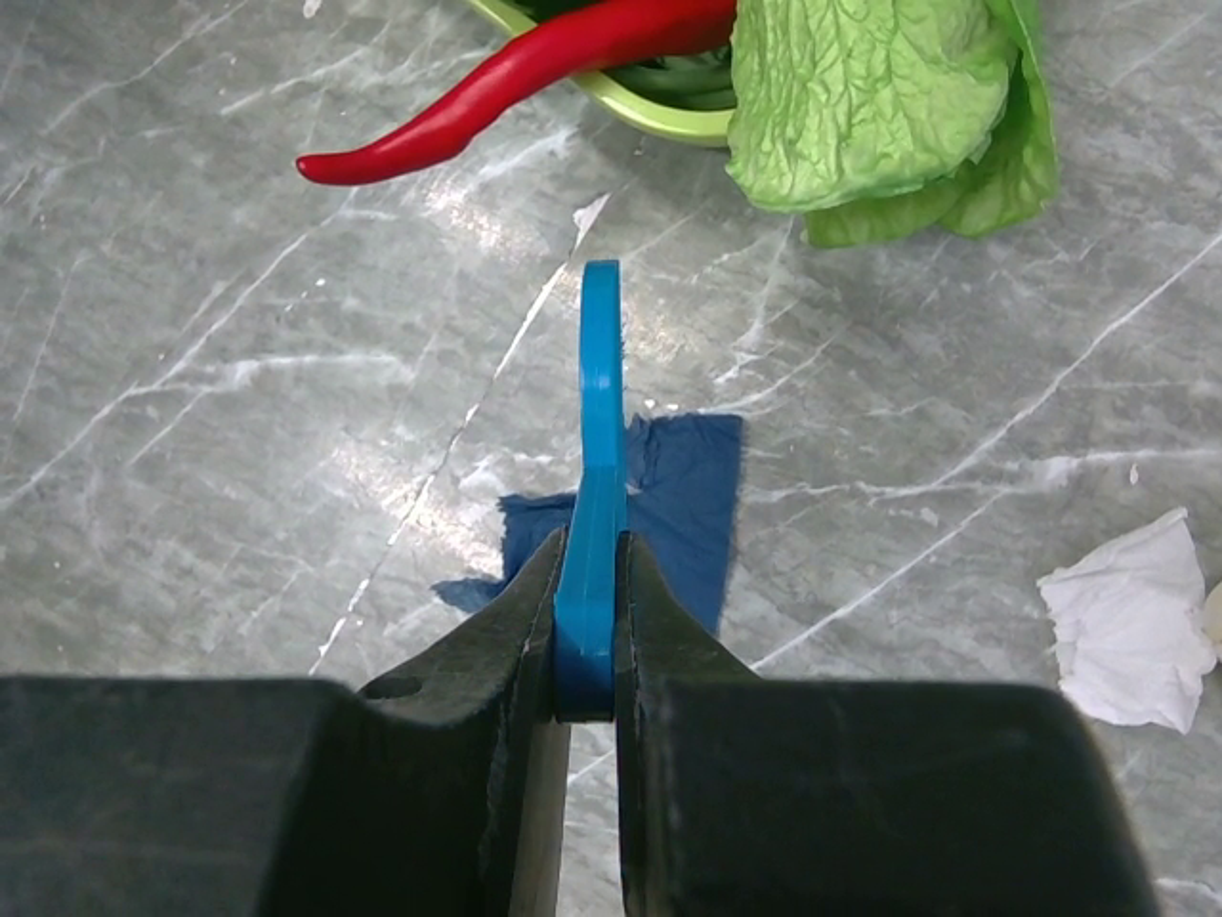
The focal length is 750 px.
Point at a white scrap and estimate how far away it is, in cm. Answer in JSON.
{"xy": [1127, 623], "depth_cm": 30.3}
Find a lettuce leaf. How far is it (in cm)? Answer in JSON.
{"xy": [881, 98], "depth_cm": 18.7}
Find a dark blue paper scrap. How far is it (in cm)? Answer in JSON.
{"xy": [684, 509], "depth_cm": 33.9}
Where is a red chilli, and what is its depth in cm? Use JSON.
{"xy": [497, 86], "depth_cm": 24.5}
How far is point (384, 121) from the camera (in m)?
0.361
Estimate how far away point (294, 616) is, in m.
0.373
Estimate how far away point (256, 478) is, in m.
0.375
